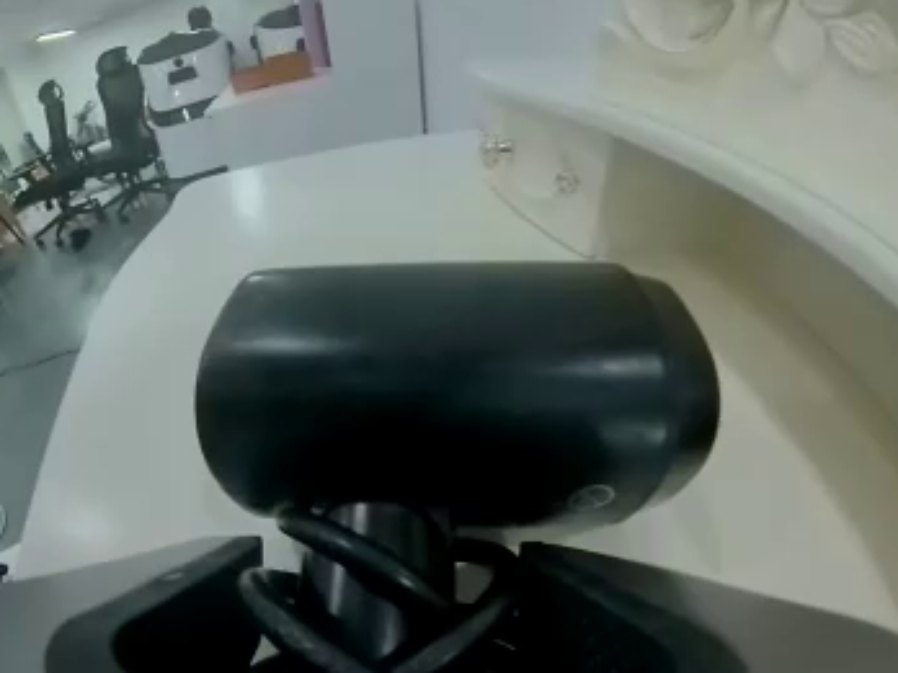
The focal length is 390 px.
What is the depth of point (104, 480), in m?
0.141
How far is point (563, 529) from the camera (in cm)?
8.5
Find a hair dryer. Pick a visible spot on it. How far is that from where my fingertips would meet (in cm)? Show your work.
Where the fingertips would meet: pixel (371, 537), depth ≈ 10.7 cm
Hair dryer: pixel (455, 390), depth ≈ 7.3 cm
Forward = object depth - fingertip depth = 7.3 - 10.7 = -3.4 cm
Right of the fingertips ≈ 1.8 cm
Down from the fingertips ≈ -4.6 cm
Distance = √(forward² + right² + down²) = √((-3.4)² + 1.8² + (-4.6)²) = 6.0 cm
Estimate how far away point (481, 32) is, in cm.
57.8
